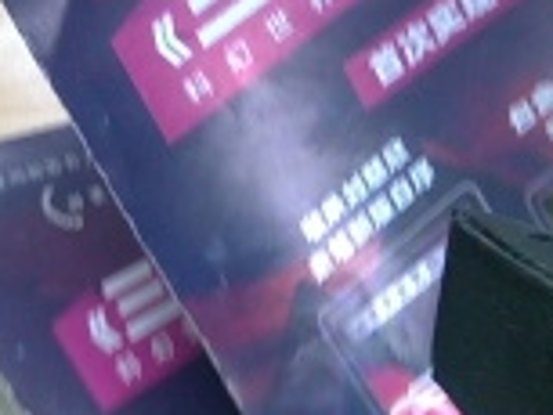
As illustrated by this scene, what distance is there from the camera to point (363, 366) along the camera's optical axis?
0.517 ft

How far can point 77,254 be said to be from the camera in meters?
0.176

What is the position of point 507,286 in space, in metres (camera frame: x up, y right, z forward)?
(-0.009, 0.025, 0.095)

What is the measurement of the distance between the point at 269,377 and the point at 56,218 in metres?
0.065

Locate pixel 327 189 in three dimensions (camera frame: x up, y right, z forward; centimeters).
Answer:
(0.4, 0.9, 16.1)

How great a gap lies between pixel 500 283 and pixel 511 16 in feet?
0.296

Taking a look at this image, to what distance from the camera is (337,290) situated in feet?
0.521

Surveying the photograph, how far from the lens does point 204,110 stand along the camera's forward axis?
156mm

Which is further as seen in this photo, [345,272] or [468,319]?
[345,272]

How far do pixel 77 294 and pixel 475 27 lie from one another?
3.89 inches

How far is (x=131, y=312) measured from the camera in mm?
170

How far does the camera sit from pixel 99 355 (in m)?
0.161

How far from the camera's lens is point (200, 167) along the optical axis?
15.5 cm

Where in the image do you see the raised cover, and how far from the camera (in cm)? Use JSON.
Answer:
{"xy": [417, 55], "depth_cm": 16.6}

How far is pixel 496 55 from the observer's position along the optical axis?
0.558 ft

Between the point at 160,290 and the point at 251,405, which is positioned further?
the point at 160,290

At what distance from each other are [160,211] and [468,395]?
0.071 metres
